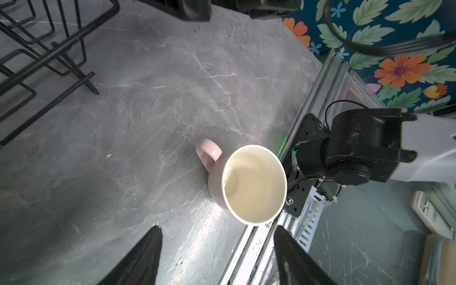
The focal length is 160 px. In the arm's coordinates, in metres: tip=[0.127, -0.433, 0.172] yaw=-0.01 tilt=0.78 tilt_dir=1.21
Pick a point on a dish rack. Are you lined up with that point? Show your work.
Dish rack: at (34, 40)
Spot straight below the gripper: (186, 206)
Error right in the picture ≈ -0.210 m
Error up in the picture ≈ 0.201 m
Picture right, in the arm's axes = (cos(yaw), sin(yaw)) = (cos(-0.01), sin(-0.01)) = (1.000, -0.010)
Picture up, in the arm's axes = (-sin(yaw), cos(yaw)) = (0.010, 1.000)
Move = error right * picture right + error up * picture up = -0.210 * (1.000, -0.010) + 0.201 * (0.010, 1.000) = (-0.208, 0.203) m
Goal = tip + move = (0.127, -0.433) + (-0.208, 0.203) = (-0.081, -0.230) m
Distance to move = sqrt((-0.208)^2 + 0.203^2) = 0.291 m
Lined up (within 0.02 m)? 0.291 >= 0.02, so no
